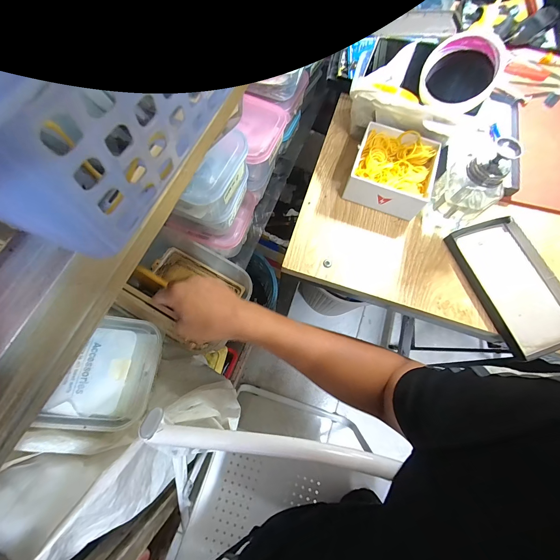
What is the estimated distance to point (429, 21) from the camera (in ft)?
1.507

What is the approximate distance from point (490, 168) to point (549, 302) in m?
0.200

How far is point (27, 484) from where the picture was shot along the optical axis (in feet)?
0.900

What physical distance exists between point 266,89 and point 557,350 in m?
0.576

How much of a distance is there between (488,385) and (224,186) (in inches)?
13.77

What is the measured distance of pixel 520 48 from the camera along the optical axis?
479mm

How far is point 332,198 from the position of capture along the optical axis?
0.385 metres

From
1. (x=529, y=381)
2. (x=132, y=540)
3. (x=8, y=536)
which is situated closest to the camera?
(x=529, y=381)

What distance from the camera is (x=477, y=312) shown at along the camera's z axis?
339 mm

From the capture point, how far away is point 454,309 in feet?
1.123

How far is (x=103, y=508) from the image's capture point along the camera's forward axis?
243 millimetres

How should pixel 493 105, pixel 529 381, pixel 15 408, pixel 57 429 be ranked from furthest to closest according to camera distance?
pixel 493 105 → pixel 57 429 → pixel 529 381 → pixel 15 408

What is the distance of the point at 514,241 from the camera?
372 millimetres

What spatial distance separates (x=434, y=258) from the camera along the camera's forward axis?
1.188 feet

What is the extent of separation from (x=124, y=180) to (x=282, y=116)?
47.3 cm

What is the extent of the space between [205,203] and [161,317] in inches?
6.88

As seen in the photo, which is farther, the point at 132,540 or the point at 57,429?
the point at 132,540

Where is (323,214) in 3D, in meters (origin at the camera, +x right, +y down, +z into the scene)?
(0.059, -0.090, 0.377)

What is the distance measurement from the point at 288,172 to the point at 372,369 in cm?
45.9

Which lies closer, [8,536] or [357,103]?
[8,536]

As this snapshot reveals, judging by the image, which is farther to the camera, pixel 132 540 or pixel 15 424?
pixel 132 540

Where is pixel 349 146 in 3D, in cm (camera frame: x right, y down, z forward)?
(10.5, -20.1, 41.2)

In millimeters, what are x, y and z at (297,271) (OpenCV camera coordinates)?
(22, -11, 349)
